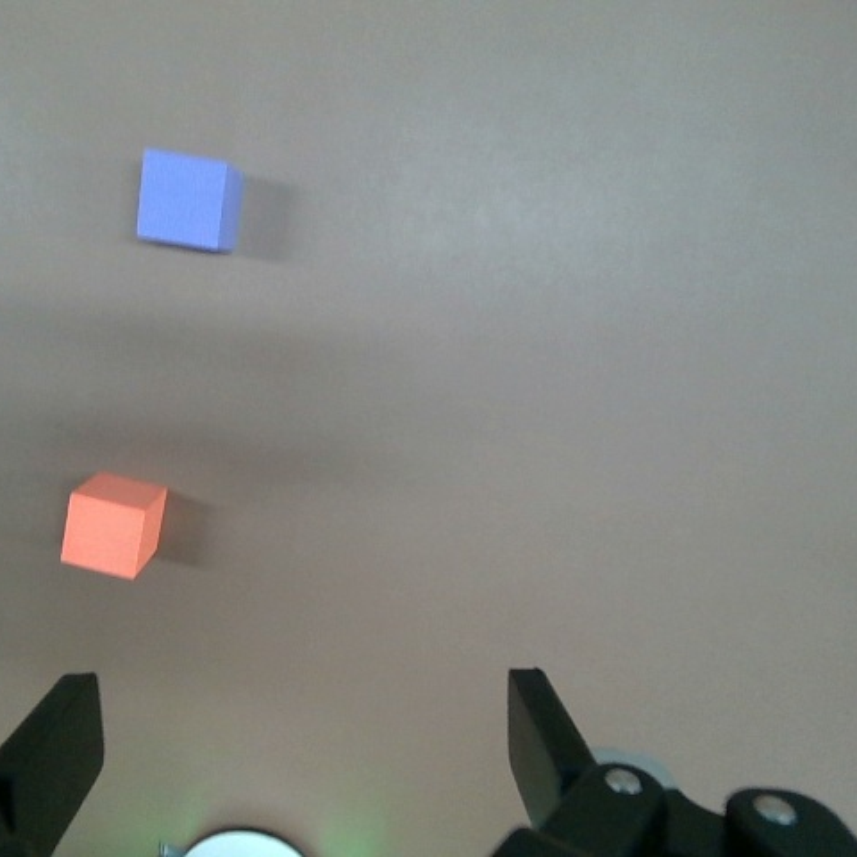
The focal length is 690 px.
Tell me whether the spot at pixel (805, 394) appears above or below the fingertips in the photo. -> The spot at pixel (805, 394) appears above the fingertips in the photo.
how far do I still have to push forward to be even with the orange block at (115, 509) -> Moving straight along its axis, the tool tip reaches the level of the orange block at (115, 509) after 38.3 centimetres.
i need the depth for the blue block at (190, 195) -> The camera depth at the blue block at (190, 195) is 48.5 centimetres.
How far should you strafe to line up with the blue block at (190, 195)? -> I need to move sideways to line up with the blue block at (190, 195), and the move is 9.9 centimetres to the left.
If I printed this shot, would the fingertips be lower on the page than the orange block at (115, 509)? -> Yes.
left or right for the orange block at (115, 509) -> The orange block at (115, 509) lies to the gripper's left.
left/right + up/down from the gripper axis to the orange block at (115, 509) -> In the gripper frame, pointing the fingers straight at the orange block at (115, 509) calls for a shift of 17.3 centimetres to the left and 4.7 centimetres down.
